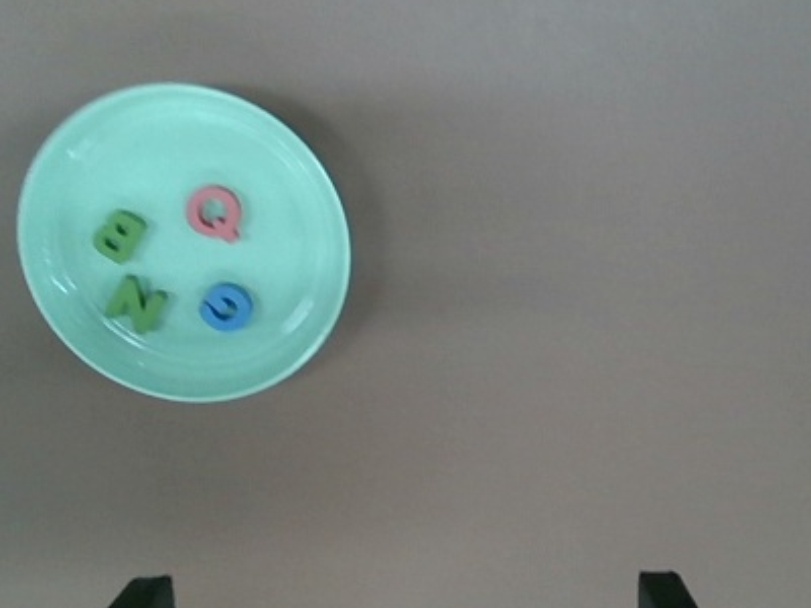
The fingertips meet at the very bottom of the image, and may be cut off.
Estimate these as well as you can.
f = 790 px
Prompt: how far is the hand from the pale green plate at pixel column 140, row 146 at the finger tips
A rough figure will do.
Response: ~39 cm

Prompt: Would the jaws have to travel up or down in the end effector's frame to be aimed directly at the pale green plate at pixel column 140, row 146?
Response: up

